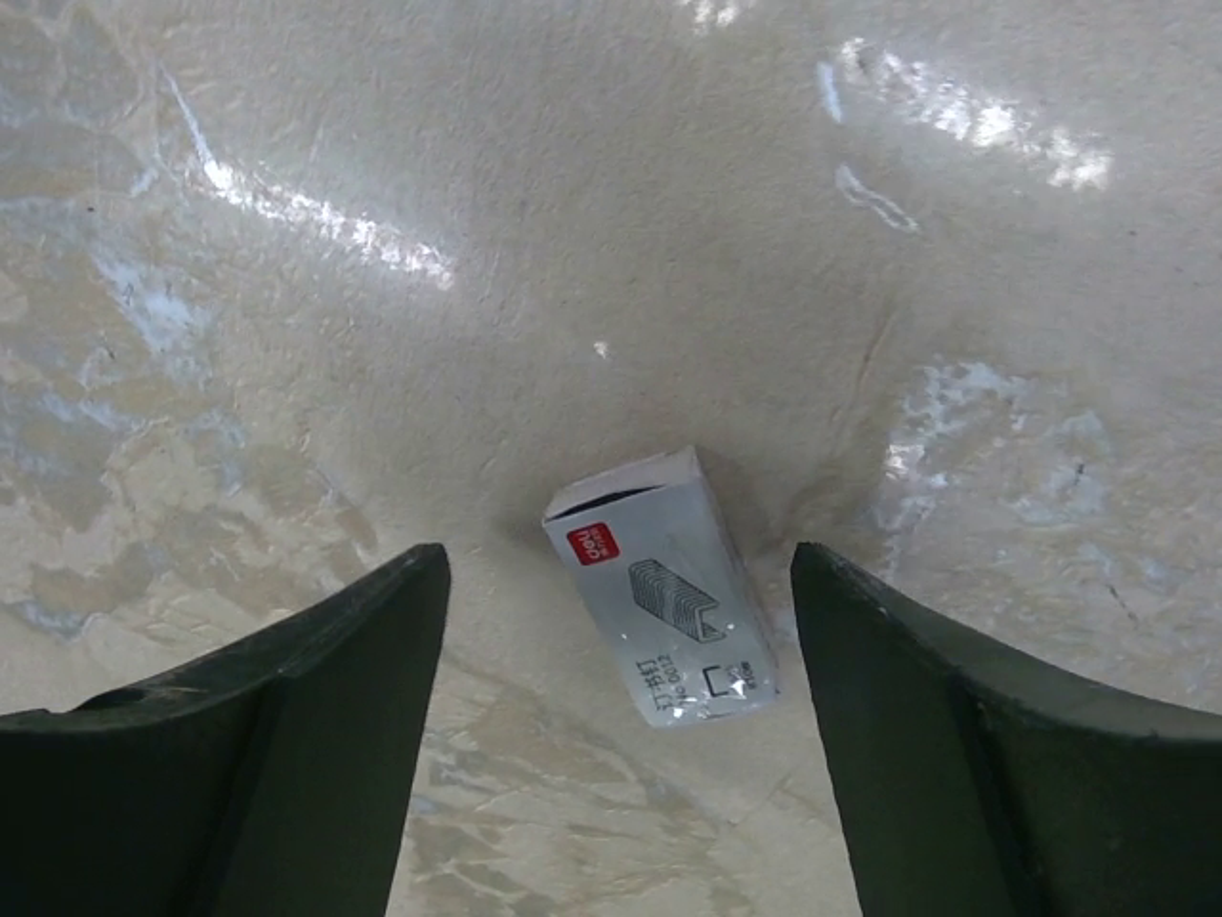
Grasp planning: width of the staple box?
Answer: about 3.2 cm
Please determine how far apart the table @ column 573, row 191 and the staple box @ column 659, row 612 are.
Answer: about 8.2 cm
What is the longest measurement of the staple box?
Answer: about 5.8 cm
